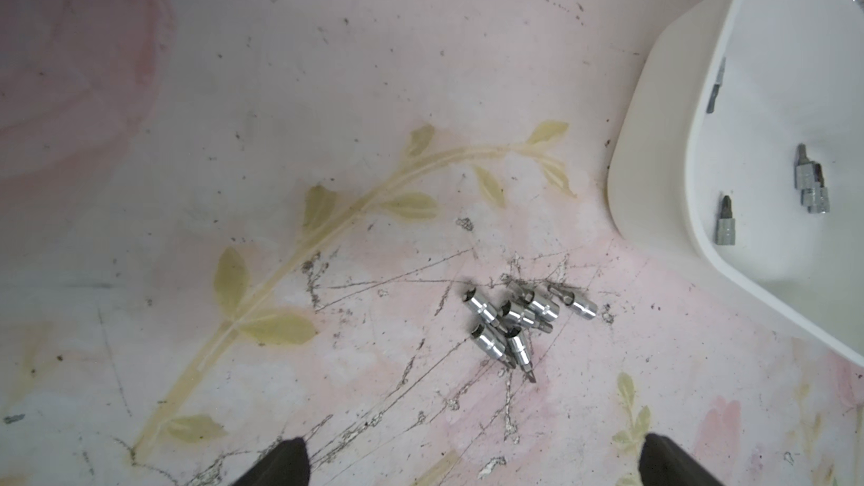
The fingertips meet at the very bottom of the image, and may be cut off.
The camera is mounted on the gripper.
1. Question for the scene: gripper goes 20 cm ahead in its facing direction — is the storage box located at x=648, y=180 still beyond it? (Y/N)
N
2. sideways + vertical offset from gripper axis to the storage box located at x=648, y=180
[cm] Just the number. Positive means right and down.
8.7, -4.0
